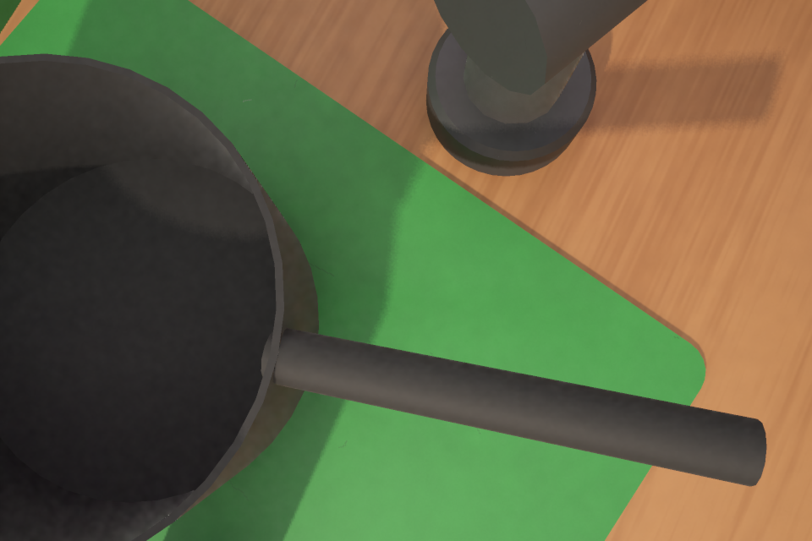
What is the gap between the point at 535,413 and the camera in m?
0.212

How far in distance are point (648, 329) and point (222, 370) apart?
23.5 cm

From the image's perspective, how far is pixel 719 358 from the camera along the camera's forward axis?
0.348 metres

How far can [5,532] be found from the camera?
26.5 centimetres

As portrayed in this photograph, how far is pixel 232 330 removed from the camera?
13.55 inches

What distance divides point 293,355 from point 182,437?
0.143m

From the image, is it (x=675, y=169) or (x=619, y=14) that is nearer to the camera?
(x=619, y=14)

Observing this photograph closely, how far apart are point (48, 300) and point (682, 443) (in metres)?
0.323

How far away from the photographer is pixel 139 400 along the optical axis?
33.9 cm

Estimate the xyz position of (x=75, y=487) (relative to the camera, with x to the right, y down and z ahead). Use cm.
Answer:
(-17.4, 11.5, 33.2)

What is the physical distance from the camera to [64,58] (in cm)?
25.0

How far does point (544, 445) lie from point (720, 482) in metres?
0.097

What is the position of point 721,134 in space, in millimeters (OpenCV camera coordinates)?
(185, -79, 367)

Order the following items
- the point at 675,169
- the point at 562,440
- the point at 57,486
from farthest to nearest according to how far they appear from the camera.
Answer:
the point at 675,169 → the point at 57,486 → the point at 562,440

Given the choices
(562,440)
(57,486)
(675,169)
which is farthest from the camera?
(675,169)

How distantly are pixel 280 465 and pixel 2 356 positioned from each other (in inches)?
6.42

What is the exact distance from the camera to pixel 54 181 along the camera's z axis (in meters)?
0.351

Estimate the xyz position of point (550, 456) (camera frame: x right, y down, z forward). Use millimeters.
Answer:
(77, 100, 338)

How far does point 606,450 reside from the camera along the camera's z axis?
0.210 meters

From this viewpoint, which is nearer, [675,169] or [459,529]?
[459,529]

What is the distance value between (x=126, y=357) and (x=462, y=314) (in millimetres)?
185

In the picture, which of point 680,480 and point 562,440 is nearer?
point 562,440

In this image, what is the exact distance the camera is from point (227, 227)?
1.157ft
